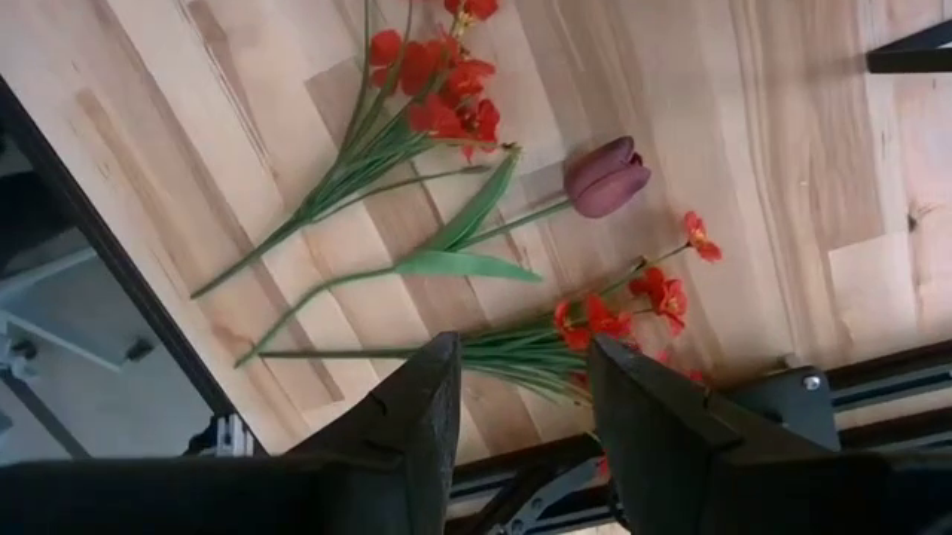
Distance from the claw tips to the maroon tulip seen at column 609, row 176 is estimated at 18 centimetres.
